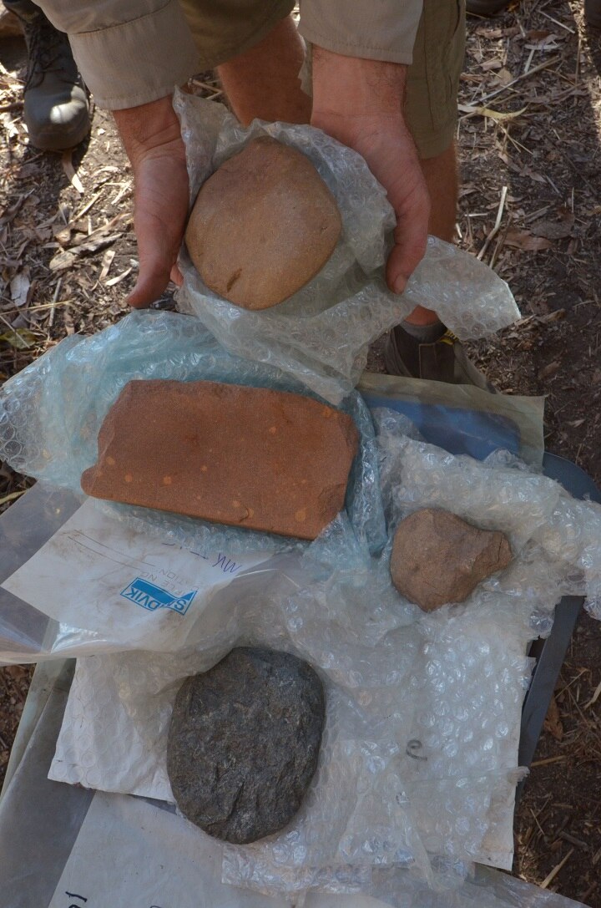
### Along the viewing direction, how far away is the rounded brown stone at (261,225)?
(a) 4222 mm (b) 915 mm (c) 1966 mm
(b)

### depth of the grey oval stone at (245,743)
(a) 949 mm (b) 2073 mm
(a)

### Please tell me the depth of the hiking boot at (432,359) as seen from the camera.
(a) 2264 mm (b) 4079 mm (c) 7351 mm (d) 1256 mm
(d)

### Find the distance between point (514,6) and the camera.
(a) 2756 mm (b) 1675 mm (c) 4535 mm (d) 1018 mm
(b)

